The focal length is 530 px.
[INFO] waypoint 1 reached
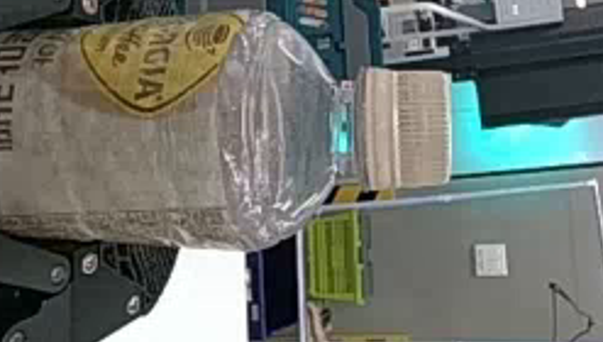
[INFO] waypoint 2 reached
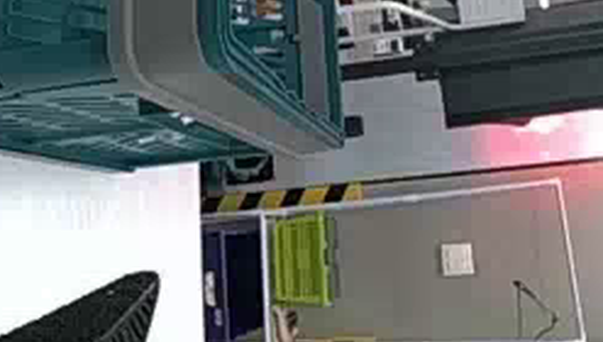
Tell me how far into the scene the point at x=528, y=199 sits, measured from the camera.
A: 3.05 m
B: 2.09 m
B
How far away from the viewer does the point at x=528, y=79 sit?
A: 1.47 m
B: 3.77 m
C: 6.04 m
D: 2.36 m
A
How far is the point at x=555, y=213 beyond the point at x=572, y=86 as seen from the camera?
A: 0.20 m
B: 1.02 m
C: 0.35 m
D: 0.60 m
D
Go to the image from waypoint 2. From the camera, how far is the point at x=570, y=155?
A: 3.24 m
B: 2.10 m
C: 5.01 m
B
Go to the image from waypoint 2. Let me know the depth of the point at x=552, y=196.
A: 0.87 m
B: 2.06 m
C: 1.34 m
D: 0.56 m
B
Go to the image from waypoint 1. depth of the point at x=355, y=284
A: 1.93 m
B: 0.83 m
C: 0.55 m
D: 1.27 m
A
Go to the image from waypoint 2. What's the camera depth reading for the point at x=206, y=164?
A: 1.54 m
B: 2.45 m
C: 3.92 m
B
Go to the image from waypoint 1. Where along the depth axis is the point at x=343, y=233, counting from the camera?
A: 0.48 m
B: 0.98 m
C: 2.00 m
C
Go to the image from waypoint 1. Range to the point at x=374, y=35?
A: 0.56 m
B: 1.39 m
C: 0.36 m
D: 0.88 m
A
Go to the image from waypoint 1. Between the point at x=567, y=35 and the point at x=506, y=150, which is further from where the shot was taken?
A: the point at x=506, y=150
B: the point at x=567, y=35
A
